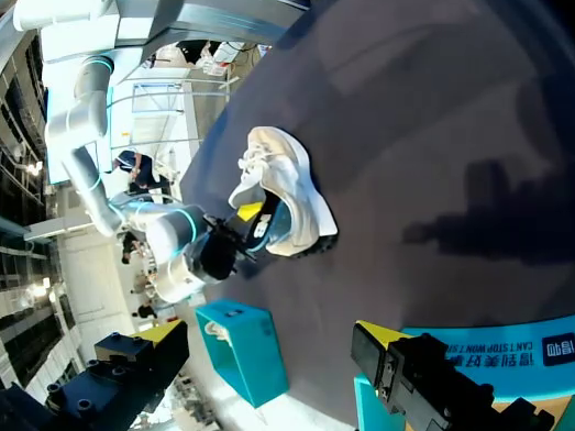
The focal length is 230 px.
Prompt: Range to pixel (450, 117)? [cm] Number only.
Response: 22.9

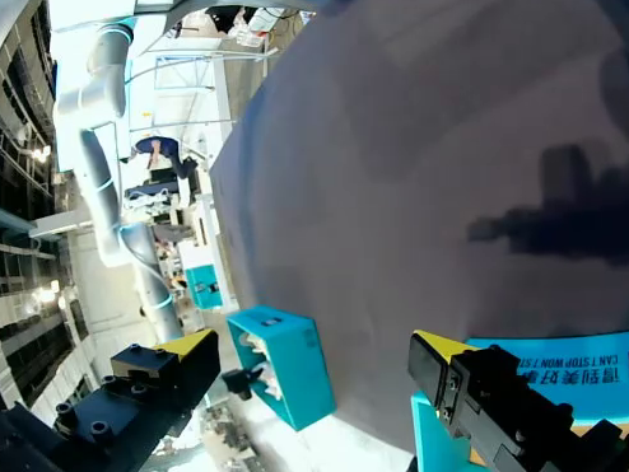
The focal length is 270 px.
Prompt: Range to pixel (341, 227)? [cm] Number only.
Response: 50.2

